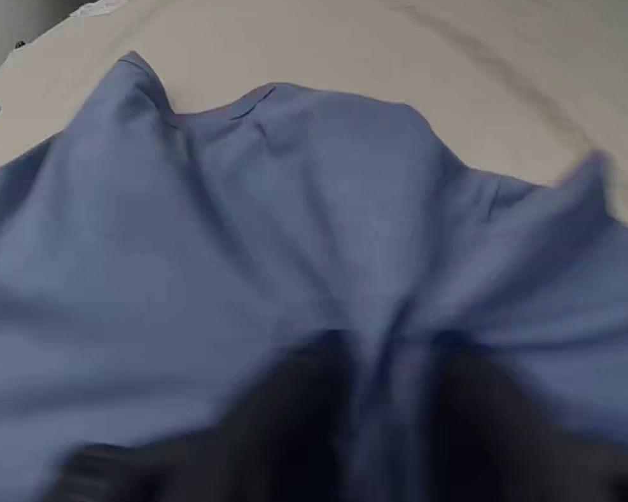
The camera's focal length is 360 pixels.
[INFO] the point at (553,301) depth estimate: 4.4 inches
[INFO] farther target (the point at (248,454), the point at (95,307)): the point at (95,307)
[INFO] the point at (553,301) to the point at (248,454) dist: 4.3 inches
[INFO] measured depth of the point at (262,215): 6.1 inches
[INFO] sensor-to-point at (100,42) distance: 12.7 inches
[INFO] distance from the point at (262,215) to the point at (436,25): 8.8 inches
